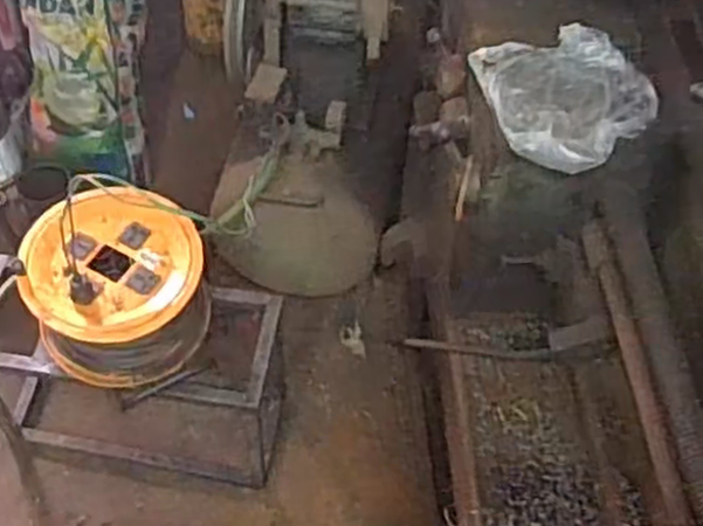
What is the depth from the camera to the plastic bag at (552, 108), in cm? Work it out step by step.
Edges: (509, 40), (577, 175)
True span across the line of sight: about 19.2 cm
Span in pixels = sqrt((577 - 509)^2 + (175 - 40)^2) = 151 px
Focal length: about 860 px
Depth = focal length * true span / span in pixels = 860 * 19.2 / 151 = 109.4 cm
